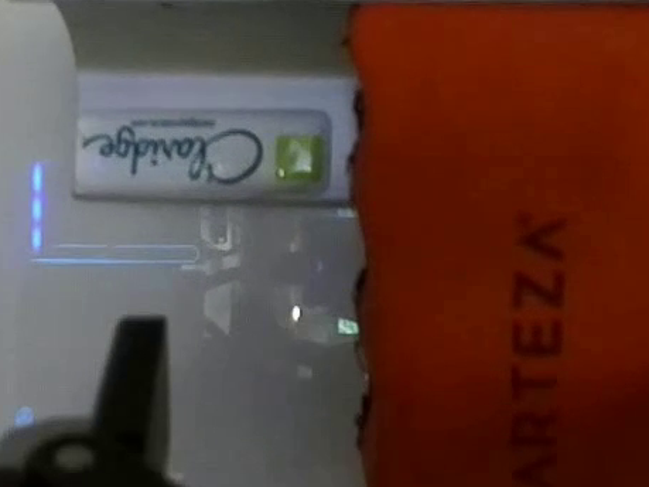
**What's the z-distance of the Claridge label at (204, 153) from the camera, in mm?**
203 mm

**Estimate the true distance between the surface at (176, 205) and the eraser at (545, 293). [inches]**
3 in

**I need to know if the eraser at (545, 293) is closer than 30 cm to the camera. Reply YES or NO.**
YES

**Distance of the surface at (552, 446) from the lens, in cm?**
16 cm

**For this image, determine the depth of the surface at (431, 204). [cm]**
15 cm

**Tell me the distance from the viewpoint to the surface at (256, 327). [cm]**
22 cm

